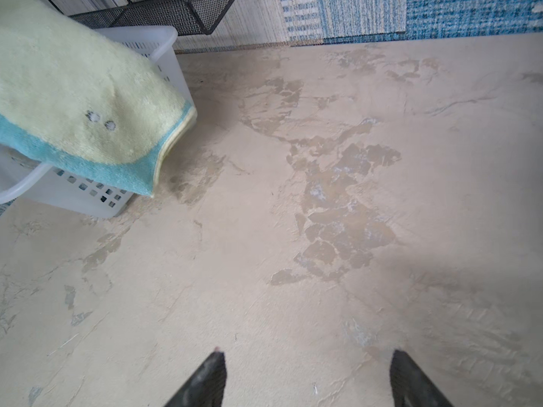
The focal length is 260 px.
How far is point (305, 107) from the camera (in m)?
0.336
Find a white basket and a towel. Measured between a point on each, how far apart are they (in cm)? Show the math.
White basket: pixel (5, 175), depth ≈ 30.9 cm
Towel: pixel (53, 90), depth ≈ 24.1 cm
Difference in the image plane ≈ 14.1 cm
Depth difference = 30.9 - 24.1 = 6.8 cm
Straight-line distance = sqrt(difference in the image plane^2 + depth difference^2) = sqrt(14.1^2 + 6.8^2) = 15.7 cm
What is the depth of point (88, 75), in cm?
25.5
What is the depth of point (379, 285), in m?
0.205
